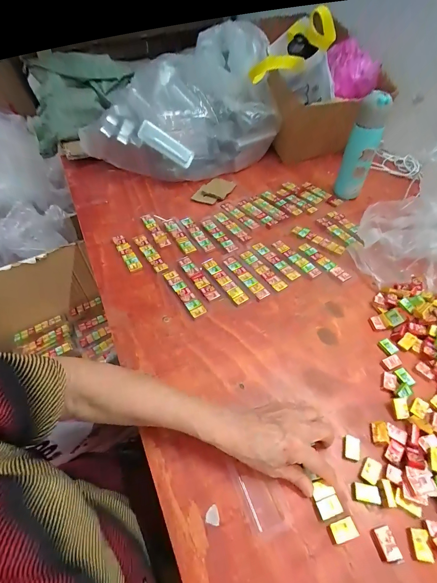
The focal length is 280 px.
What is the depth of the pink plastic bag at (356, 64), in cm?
75.8
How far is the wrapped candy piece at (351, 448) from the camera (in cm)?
34.6
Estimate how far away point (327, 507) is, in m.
0.306
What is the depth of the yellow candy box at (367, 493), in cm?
31.7
